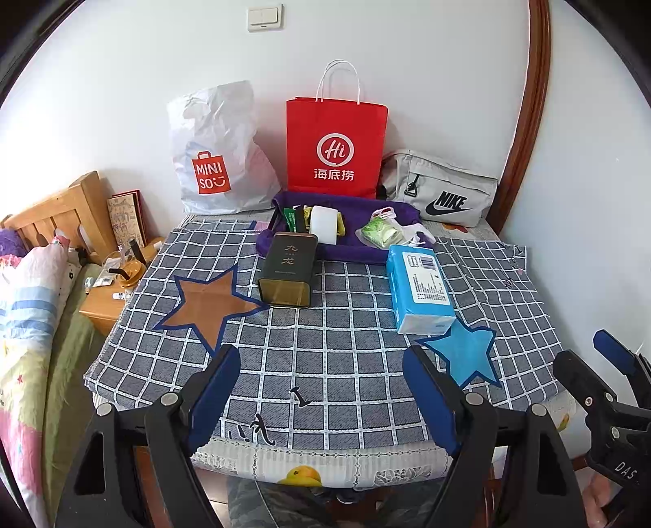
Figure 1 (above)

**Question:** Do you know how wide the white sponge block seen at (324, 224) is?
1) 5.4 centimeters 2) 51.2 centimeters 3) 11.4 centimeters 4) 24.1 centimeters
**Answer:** 1

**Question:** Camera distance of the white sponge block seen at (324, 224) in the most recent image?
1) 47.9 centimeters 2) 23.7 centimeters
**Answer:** 1

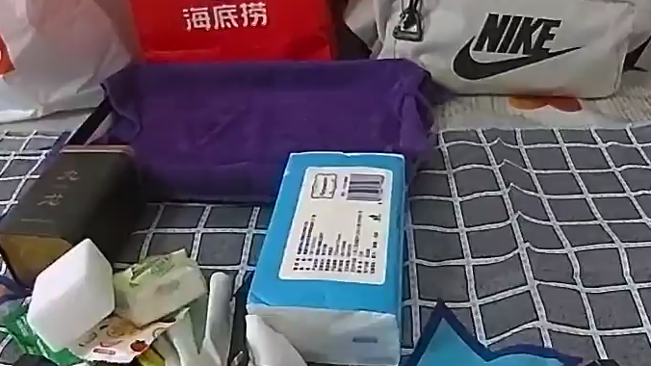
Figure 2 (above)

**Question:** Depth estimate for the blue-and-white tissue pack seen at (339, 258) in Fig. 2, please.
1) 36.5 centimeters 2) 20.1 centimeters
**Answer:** 1

